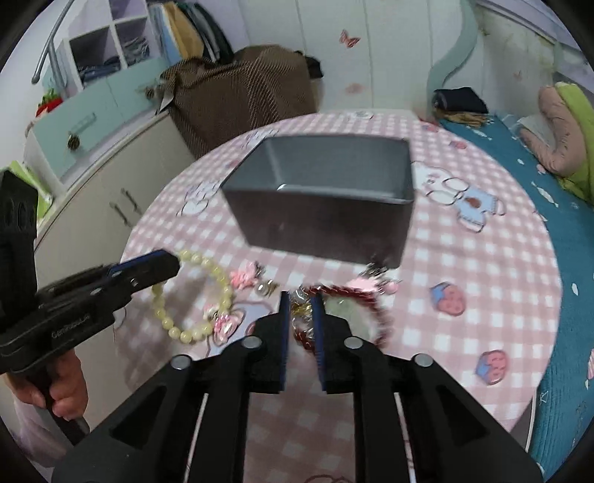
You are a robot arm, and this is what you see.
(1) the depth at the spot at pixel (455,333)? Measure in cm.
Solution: roughly 12.3 cm
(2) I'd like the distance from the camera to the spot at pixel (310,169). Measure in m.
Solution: roughly 0.235 m
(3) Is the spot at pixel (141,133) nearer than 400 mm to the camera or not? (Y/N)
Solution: N
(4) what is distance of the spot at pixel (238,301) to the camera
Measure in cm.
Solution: roughly 17.8 cm
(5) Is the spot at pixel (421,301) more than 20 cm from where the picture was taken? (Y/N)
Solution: N
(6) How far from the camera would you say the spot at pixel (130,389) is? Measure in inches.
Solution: roughly 5.2 in
